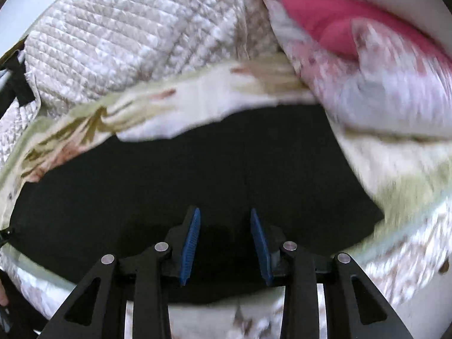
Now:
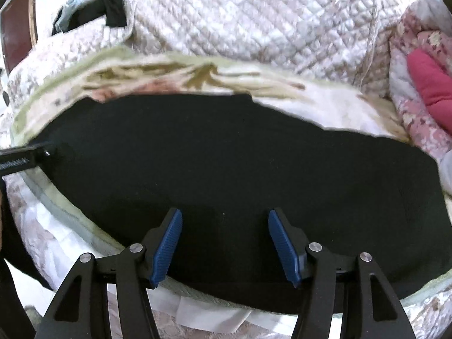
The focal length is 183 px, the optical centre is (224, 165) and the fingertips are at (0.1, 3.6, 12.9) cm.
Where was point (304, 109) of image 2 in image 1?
[157, 125]
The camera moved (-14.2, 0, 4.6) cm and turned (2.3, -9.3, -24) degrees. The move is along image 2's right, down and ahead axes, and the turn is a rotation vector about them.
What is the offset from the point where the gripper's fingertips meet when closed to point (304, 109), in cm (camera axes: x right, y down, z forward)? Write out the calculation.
In image 1: (157, 125)
Lens distortion: too large to triangulate
Estimated depth ≈ 24.6 cm
Right of the camera ≈ 12.0 cm
Down from the camera ≈ -8.3 cm
Offset = (right, down, depth) - fingertips = (12.0, -8.3, 24.6) - (0.1, 3.6, 12.9) = (11.9, -11.9, 11.7) cm
Would closing now pinch that exact spot? no
